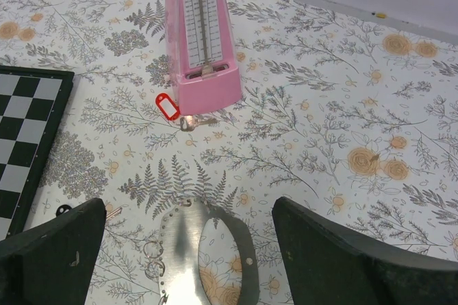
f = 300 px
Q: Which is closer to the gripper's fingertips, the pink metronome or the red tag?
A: The pink metronome
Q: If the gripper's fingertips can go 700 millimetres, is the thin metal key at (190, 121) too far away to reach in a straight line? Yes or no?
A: No
